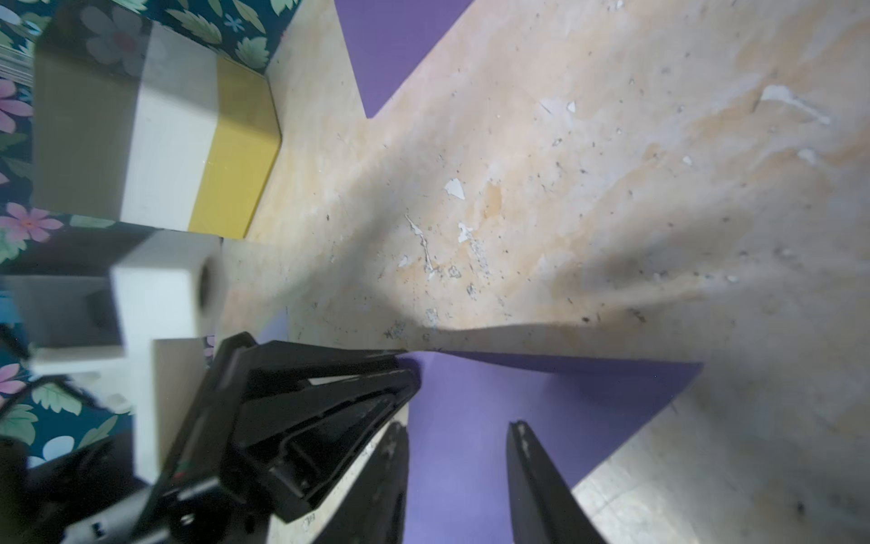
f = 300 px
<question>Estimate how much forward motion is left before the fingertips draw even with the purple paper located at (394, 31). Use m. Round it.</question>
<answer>0.19 metres</answer>
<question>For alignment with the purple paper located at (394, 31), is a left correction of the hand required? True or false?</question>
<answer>True</answer>
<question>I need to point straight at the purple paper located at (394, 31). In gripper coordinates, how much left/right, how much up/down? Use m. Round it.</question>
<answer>Left by 0.04 metres, up by 0.13 metres</answer>
